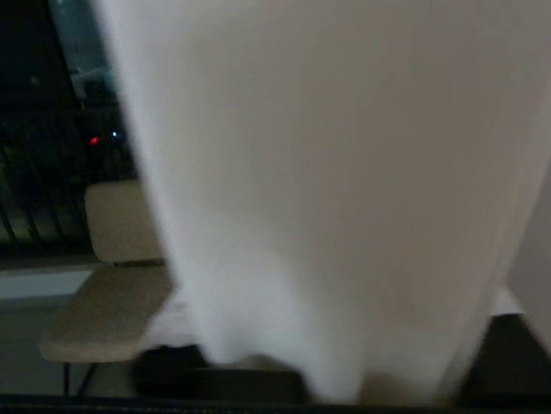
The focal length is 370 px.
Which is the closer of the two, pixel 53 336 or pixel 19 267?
pixel 53 336

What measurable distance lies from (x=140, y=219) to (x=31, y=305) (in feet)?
2.874

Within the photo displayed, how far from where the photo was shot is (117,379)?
1.556 metres

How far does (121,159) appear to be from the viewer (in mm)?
1801

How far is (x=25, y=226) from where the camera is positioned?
1959mm

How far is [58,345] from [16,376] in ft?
1.681

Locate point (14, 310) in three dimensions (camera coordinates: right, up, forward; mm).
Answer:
(-1340, -533, 1965)

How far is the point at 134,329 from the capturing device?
4.541 ft

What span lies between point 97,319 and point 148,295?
7.94 inches

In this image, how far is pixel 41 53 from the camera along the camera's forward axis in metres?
1.580

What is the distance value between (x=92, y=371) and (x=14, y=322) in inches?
23.40

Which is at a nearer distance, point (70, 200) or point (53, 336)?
point (53, 336)

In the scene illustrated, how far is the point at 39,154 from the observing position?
5.833 feet

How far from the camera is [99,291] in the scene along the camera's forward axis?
62.76 inches

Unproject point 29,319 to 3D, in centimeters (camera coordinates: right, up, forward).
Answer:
(-122.6, -56.2, 190.6)

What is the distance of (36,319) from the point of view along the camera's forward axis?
6.241ft

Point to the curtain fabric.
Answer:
(334, 201)
